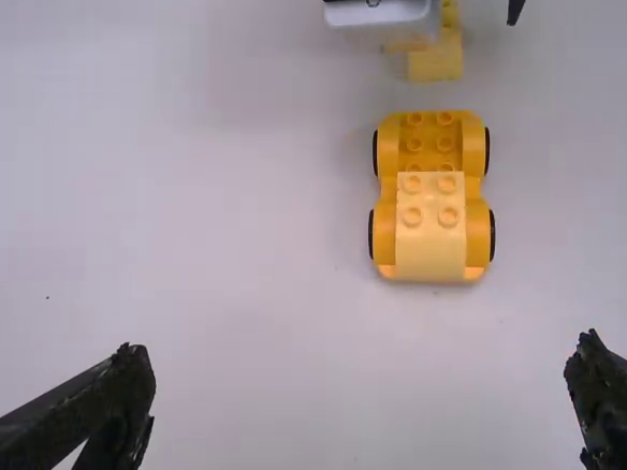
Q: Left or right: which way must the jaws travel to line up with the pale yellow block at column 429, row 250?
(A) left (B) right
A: B
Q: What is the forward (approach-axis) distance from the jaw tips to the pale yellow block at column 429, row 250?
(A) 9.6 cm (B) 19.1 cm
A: A
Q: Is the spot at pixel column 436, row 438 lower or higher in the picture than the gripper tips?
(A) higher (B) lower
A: B
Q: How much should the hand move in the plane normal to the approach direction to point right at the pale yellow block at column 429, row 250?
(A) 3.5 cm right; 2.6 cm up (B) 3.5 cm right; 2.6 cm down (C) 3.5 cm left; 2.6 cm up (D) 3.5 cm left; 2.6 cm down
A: B
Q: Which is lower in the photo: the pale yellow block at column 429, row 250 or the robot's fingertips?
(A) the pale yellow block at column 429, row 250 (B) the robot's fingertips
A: B
